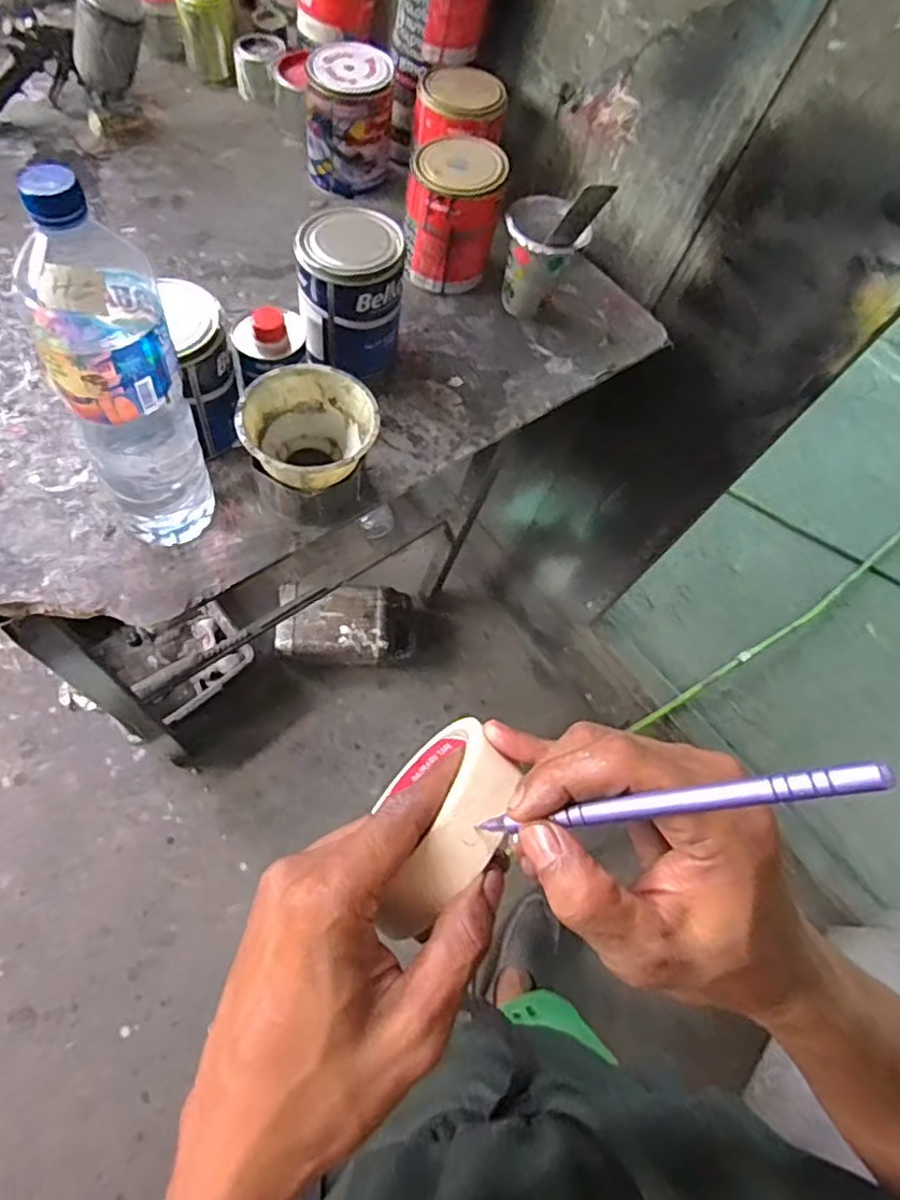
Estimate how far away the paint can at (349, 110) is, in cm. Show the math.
Edges: (351, 41), (348, 198)
True size across the view: about 20.1 cm
Size in the image = sqrt((351 - 348)^2 + (198 - 41)^2) = 157 px
Focal length: about 650 px
Depth = focal length * true size / size in the image = 650 * 20.1 / 157 = 83.2 cm
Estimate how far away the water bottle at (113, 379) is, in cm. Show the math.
Edges: (46, 162), (173, 546)
True size across the view: about 30.6 cm
Size in the image = sqrt((173 - 46)^2 + (546 - 162)^2) = 404 px
Depth = focal length * true size / size in the image = 650 * 30.6 / 404 = 49.2 cm
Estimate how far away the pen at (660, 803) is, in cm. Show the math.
Edges: (476, 829), (893, 775)
True size across the view: about 13.0 cm
Size in the image = sqrt((893 - 476)^2 + (829 - 775)^2) = 420 px
Depth = focal length * true size / size in the image = 650 * 13.0 / 420 = 20.1 cm
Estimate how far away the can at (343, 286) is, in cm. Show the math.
Edges: (356, 206), (341, 371)
True size across the view: about 17.4 cm
Size in the image = sqrt((356 - 341)^2 + (371 - 206)^2) = 166 px
Depth = focal length * true size / size in the image = 650 * 17.4 / 166 = 68.1 cm
